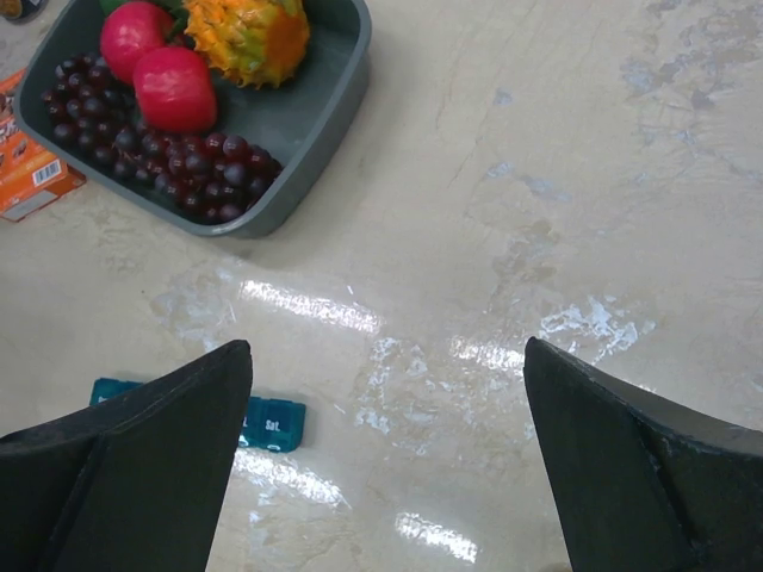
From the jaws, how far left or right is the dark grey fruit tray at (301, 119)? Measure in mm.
left: 86

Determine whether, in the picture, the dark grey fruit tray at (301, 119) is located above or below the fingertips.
above

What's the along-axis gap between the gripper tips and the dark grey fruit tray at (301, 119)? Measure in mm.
335

